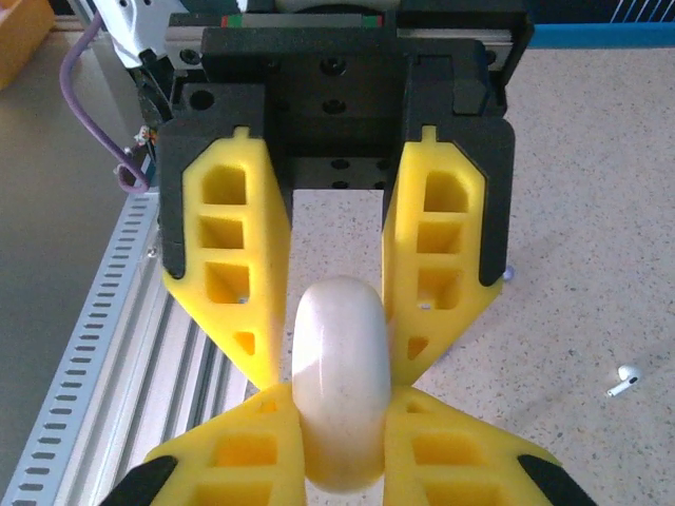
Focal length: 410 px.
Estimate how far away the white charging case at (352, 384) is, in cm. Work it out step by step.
Physical span ~ 1.9 cm
Opposite edges: (292, 384), (390, 384)
Apparent span = 390 - 292 = 98 px
Distance from the camera = focal length * physical span / apparent span = 410 * 1.9 / 98 = 7.9 cm
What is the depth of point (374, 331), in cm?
8.3
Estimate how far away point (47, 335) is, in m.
0.38
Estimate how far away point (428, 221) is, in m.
0.10
